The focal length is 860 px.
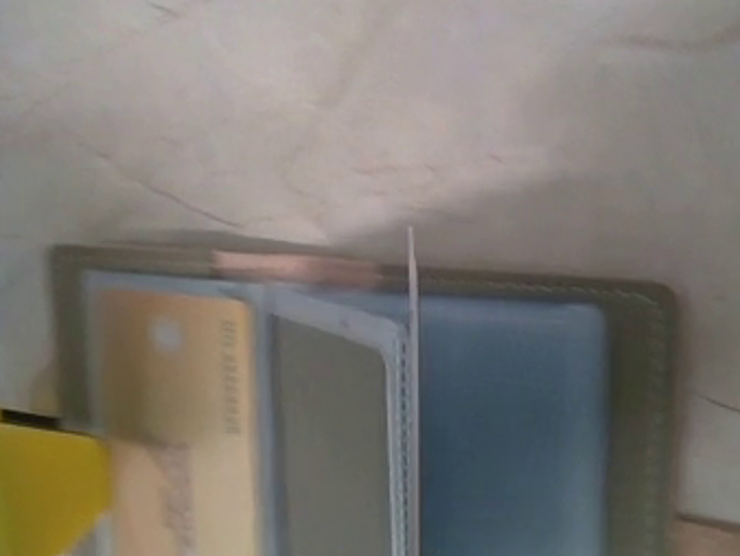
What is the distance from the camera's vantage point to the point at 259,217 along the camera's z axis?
19.1 cm

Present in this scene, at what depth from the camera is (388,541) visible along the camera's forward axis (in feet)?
0.542

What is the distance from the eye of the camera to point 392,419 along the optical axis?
0.540 feet

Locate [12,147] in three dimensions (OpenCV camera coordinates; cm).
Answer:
(-9.8, -3.5, 23.9)

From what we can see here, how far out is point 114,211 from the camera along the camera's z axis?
21.8 cm

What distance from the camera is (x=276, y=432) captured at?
0.591ft

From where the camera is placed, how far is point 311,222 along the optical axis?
7.17 inches

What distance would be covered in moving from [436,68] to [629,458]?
7.9 centimetres

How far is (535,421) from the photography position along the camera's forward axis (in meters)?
0.150

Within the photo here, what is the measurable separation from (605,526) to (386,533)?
0.138 ft

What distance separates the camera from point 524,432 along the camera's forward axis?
151 mm

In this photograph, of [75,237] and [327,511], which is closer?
[327,511]

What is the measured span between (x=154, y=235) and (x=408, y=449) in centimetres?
8.8

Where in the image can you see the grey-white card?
(414, 395)

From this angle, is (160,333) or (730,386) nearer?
(730,386)

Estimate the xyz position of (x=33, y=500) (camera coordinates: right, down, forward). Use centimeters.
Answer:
(-6.5, 4.3, 16.6)

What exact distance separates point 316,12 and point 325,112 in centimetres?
2.0
